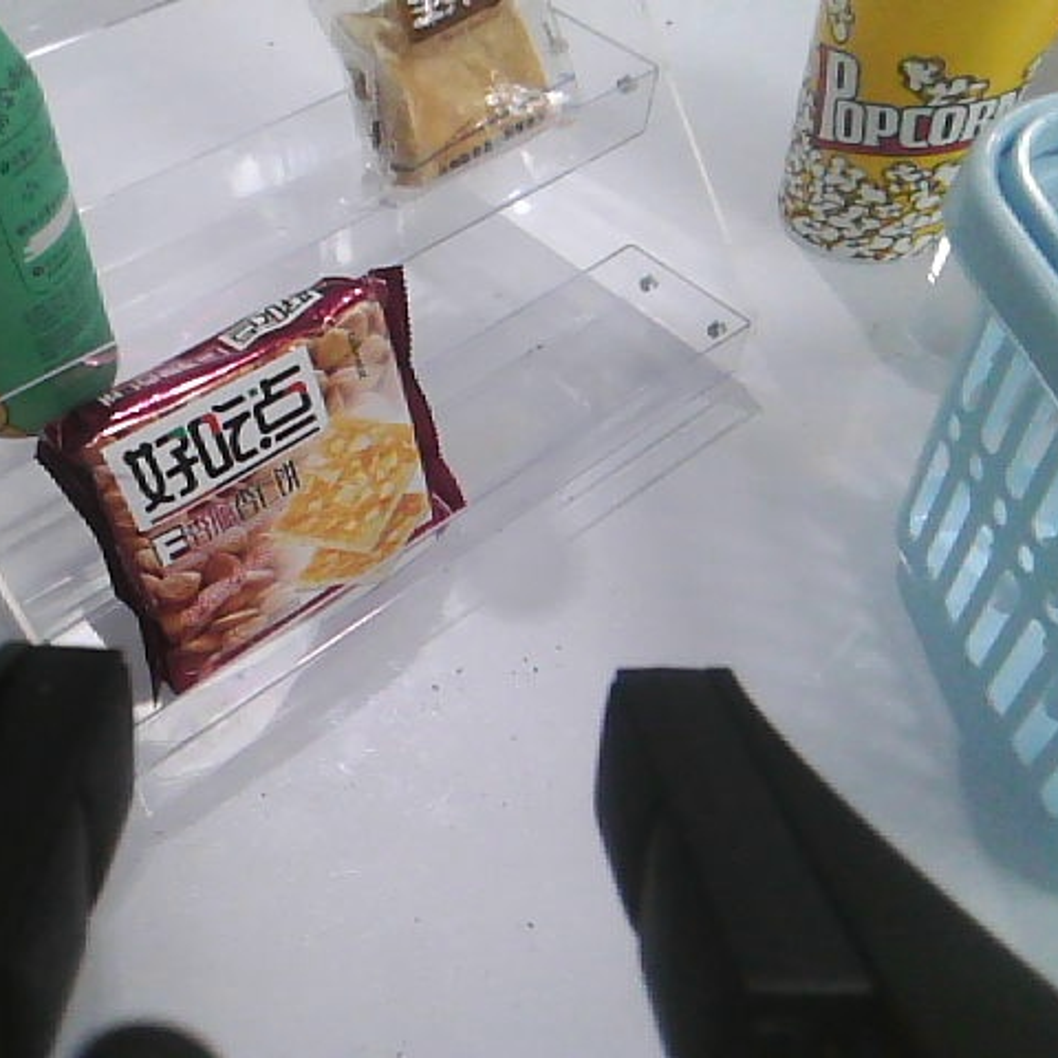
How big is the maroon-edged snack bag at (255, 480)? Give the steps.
True span ≈ 13.4 cm
Edge pixels: (107, 560), (420, 393)
Apparent span = sqrt((420 - 107)^2 + (560 - 393)^2) = 355 px
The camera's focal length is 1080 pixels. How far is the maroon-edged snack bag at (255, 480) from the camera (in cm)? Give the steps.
Depth = focal length * true span / apparent span = 1080 * 13.4 / 355 = 40.8 cm
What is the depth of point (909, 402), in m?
0.51
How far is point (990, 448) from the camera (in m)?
0.36
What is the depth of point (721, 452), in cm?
49.8
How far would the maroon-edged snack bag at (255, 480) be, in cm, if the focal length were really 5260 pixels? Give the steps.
Depth = focal length * true span / apparent span = 5260 * 13.4 / 355 = 198.5 cm
